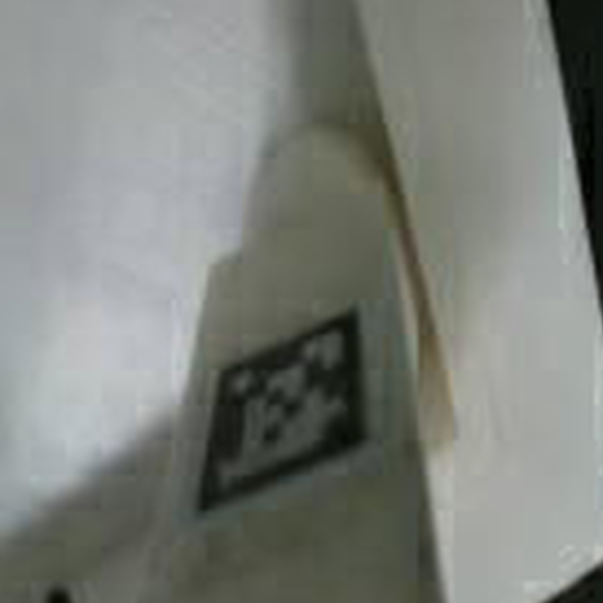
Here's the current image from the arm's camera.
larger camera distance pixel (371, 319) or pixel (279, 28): Pixel (279, 28).
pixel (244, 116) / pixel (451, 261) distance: 46 millimetres.
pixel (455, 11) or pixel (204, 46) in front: Pixel (455, 11).
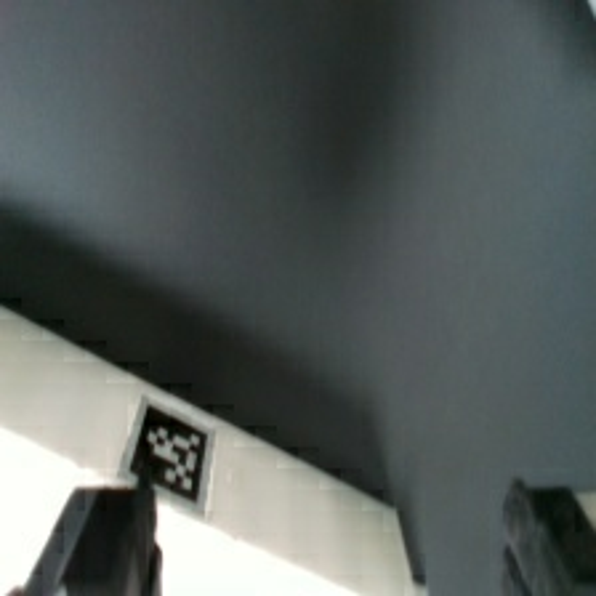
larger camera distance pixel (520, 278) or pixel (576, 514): Pixel (520, 278).
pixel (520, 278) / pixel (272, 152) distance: 87 millimetres.
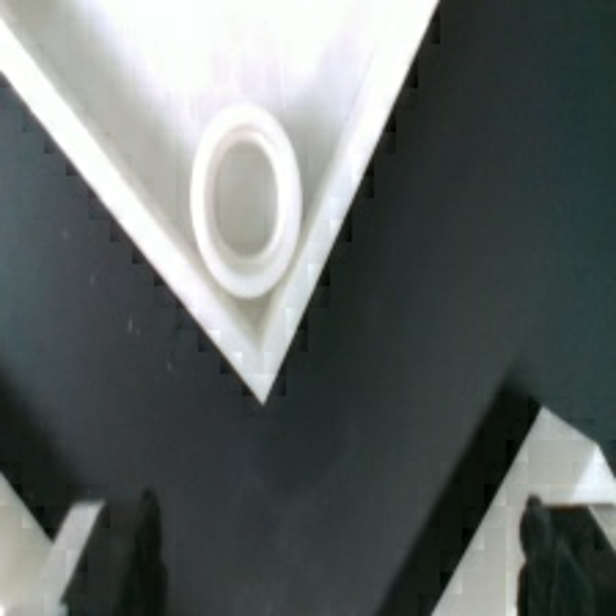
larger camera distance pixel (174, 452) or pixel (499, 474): Pixel (499, 474).
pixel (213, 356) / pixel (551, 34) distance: 148 millimetres.
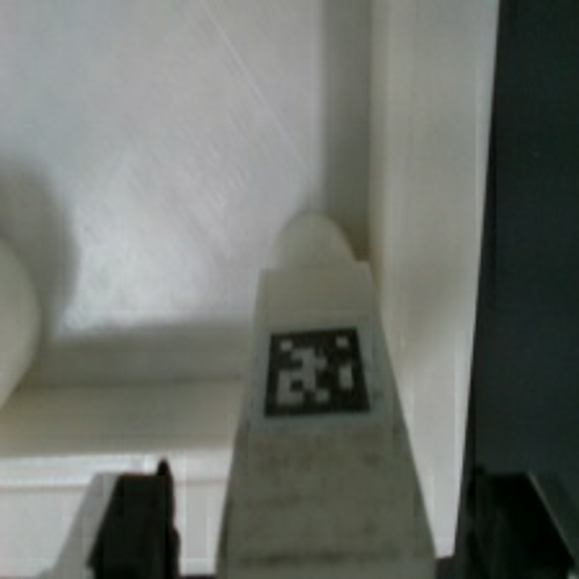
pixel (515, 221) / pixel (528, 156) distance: 13 millimetres.
